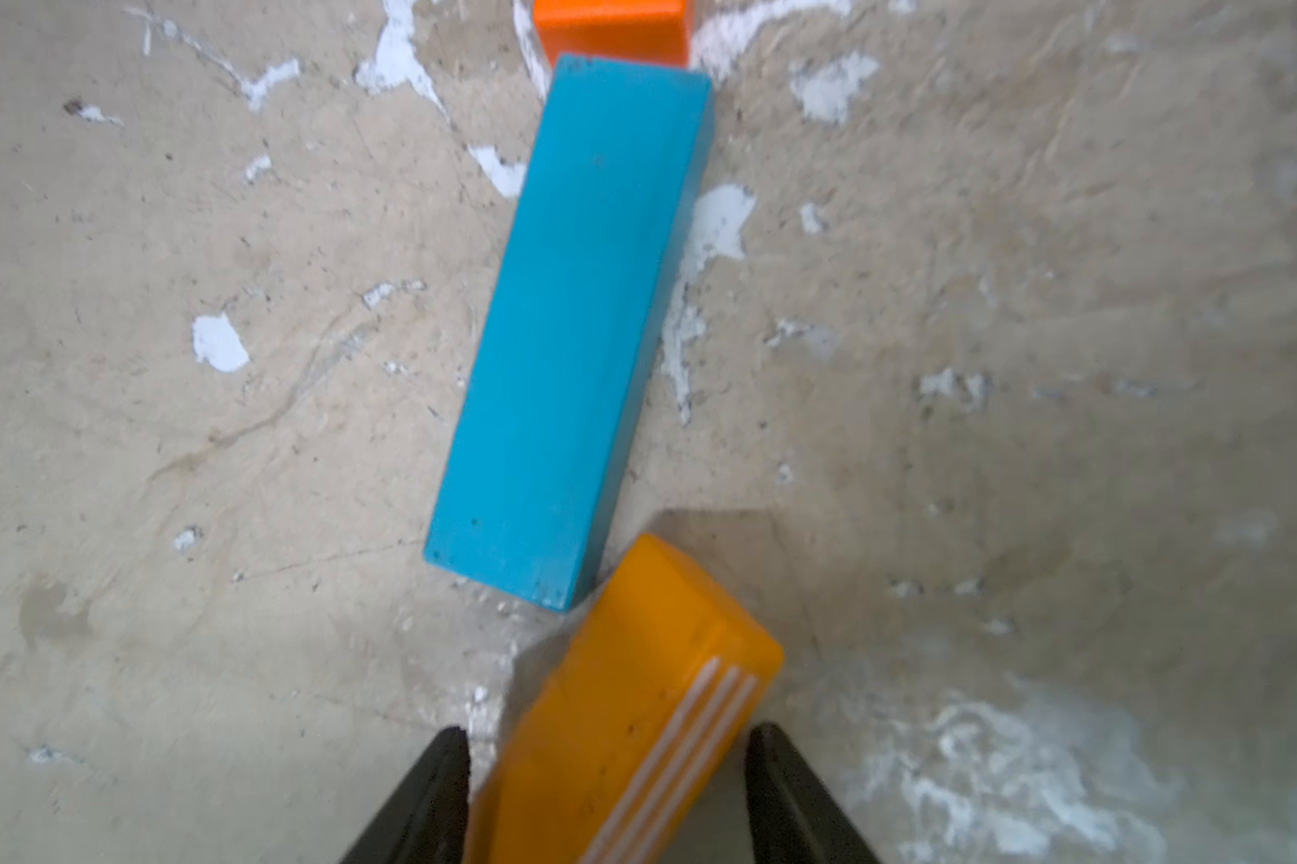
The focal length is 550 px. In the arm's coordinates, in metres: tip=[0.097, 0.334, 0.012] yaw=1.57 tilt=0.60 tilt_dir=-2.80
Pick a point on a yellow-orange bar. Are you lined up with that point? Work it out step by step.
Yellow-orange bar: pixel (536, 830)
Going straight down, the gripper lands at: (607, 758)
Gap right in the picture ≈ -0.010 m
Gap up in the picture ≈ -0.007 m
Picture right, in the arm's axes = (cos(yaw), sin(yaw)) = (cos(1.57), sin(1.57)) = (0.001, 1.000)
Picture up, in the arm's axes = (-sin(yaw), cos(yaw)) = (-1.000, 0.001)
Move = gap right × picture right + gap up × picture up = -0.010 × (0.001, 1.000) + (-0.007) × (-1.000, 0.001) = (0.007, -0.010) m
Goal = tip + move = (0.097, 0.334) + (0.007, -0.010) = (0.104, 0.324) m
Length of the move = √(0.007² + (-0.010)²) = 0.012 m
Lined up (within 0.02 m)? 0.012 < 0.02, so yes
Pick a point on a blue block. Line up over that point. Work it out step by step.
Blue block: pixel (536, 467)
Going straight down, the gripper lands at: (607, 758)
Gap right in the picture ≈ -0.012 m
Gap up in the picture ≈ 0.047 m
Picture right, in the arm's axes = (cos(yaw), sin(yaw)) = (cos(1.57), sin(1.57)) = (0.001, 1.000)
Picture up, in the arm's axes = (-sin(yaw), cos(yaw)) = (-1.000, 0.001)
Move = gap right × picture right + gap up × picture up = -0.012 × (0.001, 1.000) + 0.047 × (-1.000, 0.001) = (-0.047, -0.012) m
Goal = tip + move = (0.097, 0.334) + (-0.047, -0.012) = (0.050, 0.322) m
Length of the move = √((-0.047)² + (-0.012)²) = 0.049 m
Lined up before moving (within 0.02 m)? 0.049 ≥ 0.02, so no
